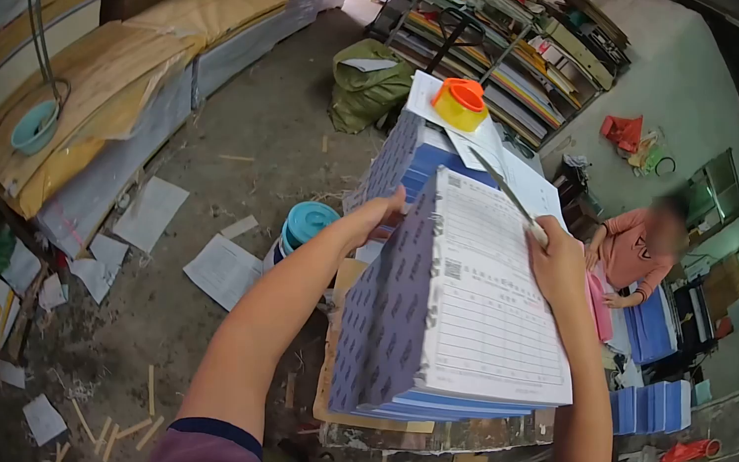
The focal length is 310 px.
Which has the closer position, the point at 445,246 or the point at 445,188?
the point at 445,246

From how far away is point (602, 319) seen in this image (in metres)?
0.980

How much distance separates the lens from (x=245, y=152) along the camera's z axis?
1838 mm

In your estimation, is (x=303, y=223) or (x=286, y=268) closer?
(x=286, y=268)

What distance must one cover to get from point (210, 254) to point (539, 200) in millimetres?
1413

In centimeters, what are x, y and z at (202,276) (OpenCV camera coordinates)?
(-78.6, 19.3, 126.0)

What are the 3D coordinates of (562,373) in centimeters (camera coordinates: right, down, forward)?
(21.5, 15.2, 25.8)

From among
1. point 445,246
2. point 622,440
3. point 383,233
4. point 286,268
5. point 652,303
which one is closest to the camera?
point 445,246

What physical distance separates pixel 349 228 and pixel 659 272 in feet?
4.972

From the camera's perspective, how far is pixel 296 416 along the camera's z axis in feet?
3.935

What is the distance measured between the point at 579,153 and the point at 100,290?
339.5cm

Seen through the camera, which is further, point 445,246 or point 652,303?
point 652,303

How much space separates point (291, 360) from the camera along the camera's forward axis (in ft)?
4.106

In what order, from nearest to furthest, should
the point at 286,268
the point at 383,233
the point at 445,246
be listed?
1. the point at 445,246
2. the point at 286,268
3. the point at 383,233

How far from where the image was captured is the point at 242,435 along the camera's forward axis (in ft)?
0.585

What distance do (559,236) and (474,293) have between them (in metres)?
0.141

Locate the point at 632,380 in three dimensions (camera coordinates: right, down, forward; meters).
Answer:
(1.342, 0.709, 0.956)

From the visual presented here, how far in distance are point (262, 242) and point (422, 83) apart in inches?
46.00

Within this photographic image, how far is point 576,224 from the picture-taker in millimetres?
2123

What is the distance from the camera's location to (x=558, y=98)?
2261 millimetres

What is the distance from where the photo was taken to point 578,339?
272mm

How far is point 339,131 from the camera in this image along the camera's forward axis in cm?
219.3

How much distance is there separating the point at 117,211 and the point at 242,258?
2.668 ft
